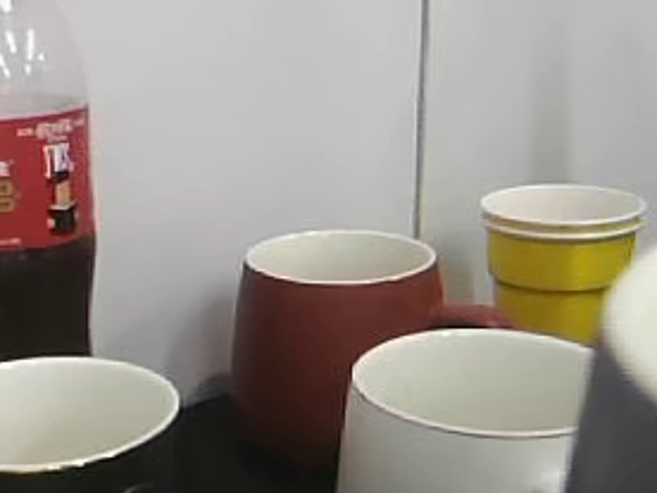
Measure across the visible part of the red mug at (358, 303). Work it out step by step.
Real size ≈ 10.1 cm
Edge pixels: (235, 397), (430, 249)
Apparent size = √((430 − 235)² + (397 − 249)²) = 245 px
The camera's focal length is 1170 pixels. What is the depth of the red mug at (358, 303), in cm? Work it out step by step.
Depth = focal length × real size / apparent size = 1170 × 10.1 / 245 = 48.2 cm
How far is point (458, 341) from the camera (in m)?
0.38
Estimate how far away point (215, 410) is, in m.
0.54
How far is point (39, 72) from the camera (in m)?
0.41
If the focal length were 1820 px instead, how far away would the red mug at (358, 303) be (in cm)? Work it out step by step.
Depth = focal length × real size / apparent size = 1820 × 10.1 / 245 = 75.0 cm
